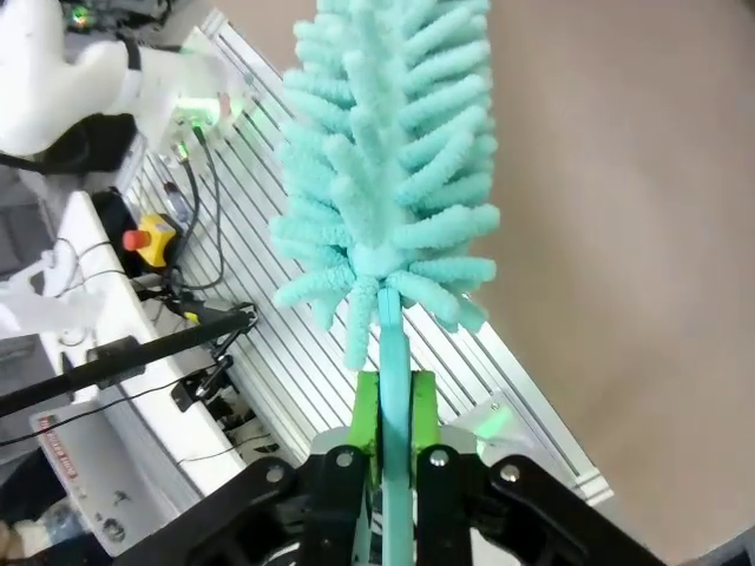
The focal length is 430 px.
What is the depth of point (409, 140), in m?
0.116
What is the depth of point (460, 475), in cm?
9.4
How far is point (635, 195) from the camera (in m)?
0.308
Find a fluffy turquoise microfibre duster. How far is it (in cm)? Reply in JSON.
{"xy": [386, 156], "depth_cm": 11.4}
